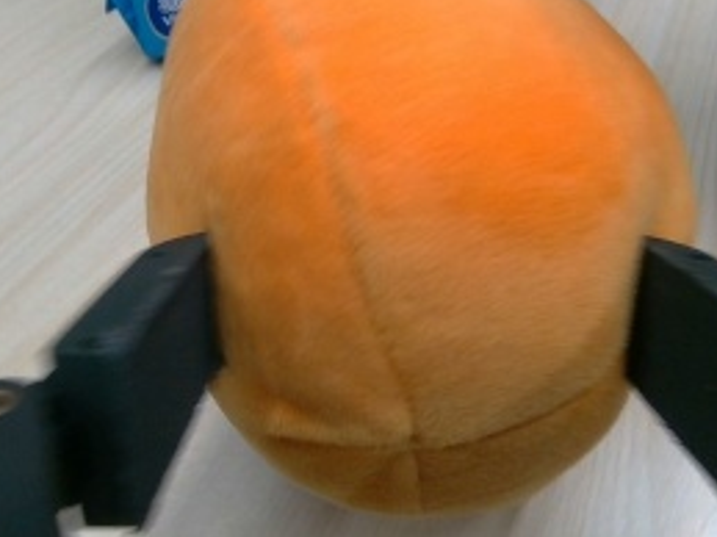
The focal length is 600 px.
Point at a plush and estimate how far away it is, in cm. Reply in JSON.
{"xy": [419, 159], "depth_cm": 7.2}
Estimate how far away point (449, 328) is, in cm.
7.0
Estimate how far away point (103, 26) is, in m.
0.346
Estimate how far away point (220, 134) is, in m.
0.080
